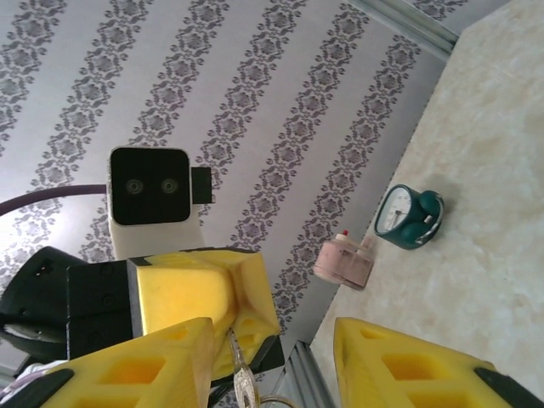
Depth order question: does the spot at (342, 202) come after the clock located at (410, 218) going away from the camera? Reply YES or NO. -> YES
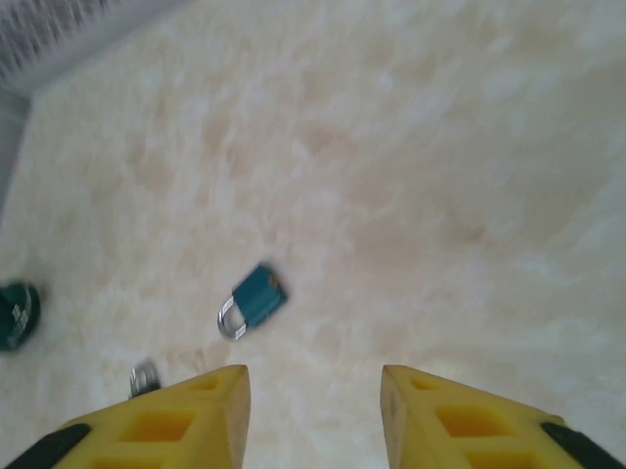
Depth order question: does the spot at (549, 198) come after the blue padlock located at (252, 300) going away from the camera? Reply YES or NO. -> NO
